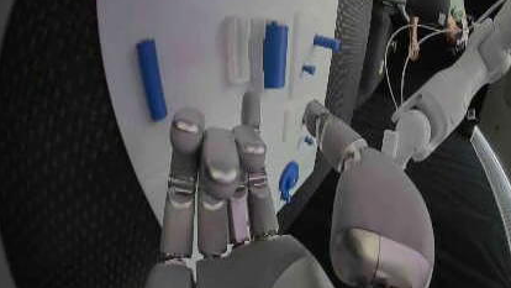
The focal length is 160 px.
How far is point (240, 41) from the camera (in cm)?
16.0
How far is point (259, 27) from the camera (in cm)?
17.5
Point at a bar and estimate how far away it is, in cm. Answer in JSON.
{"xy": [148, 77], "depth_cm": 9.2}
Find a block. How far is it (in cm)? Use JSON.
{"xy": [275, 52], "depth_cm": 17.1}
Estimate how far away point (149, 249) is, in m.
0.144
